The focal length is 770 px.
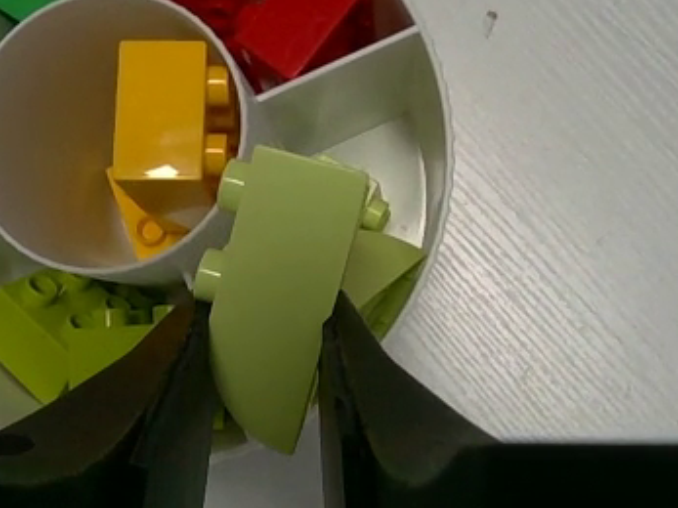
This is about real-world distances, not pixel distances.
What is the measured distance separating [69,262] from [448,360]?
0.140 metres

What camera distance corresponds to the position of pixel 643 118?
0.875ft

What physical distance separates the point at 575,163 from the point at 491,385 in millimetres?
82

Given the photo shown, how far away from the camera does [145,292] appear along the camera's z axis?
190 mm

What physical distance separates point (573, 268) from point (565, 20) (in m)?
0.088

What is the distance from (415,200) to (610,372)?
0.087m

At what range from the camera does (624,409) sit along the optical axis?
0.258 meters

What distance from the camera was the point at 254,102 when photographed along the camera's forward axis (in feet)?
0.571

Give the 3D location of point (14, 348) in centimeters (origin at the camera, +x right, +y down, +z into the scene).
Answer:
(-8.6, 2.5, 20.0)

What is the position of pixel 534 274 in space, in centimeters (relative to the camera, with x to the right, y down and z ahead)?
(6.6, 0.7, 26.4)

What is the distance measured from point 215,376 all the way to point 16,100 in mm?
82

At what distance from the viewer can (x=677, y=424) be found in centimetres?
25.6

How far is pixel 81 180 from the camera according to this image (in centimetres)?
18.8

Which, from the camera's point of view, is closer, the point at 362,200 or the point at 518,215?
the point at 362,200

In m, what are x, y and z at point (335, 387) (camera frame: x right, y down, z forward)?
(-0.001, 0.017, 0.101)

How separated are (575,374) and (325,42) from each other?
0.475 ft

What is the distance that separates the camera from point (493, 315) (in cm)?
26.4

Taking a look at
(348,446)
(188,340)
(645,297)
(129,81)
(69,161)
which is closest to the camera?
(348,446)

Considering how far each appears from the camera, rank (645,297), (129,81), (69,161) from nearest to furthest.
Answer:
(129,81) → (69,161) → (645,297)

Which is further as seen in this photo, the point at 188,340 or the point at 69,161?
the point at 69,161

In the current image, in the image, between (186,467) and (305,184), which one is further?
(305,184)

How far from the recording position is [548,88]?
0.886ft

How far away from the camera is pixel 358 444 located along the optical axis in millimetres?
79
